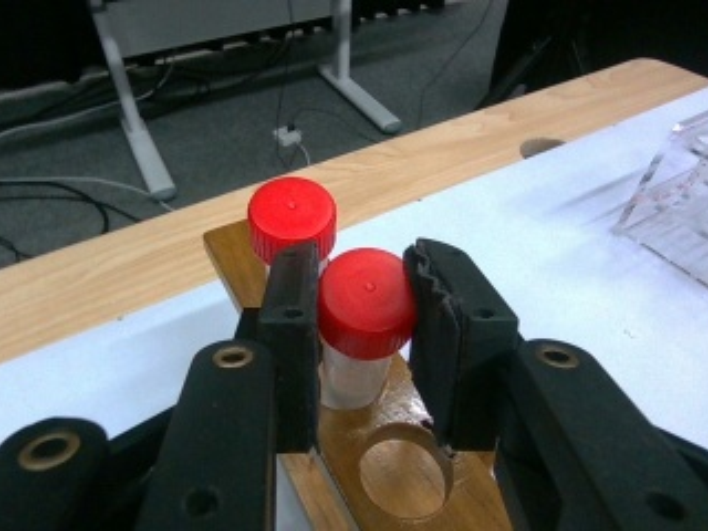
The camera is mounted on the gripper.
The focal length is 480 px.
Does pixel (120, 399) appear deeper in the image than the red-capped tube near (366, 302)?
yes
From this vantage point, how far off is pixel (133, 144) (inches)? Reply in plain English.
The distance between the lens and pixel (133, 144) is 55.4 in.
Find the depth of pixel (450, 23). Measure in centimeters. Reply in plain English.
Relative to the camera, pixel (450, 23) sits at a depth of 223.8 cm.
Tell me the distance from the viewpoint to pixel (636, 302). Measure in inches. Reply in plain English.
Pixel (636, 302) appears at a camera distance of 10.7 in.
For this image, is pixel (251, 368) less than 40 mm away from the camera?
no
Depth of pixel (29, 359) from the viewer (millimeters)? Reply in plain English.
From where the picture was taken, pixel (29, 359) is about 229 mm away.
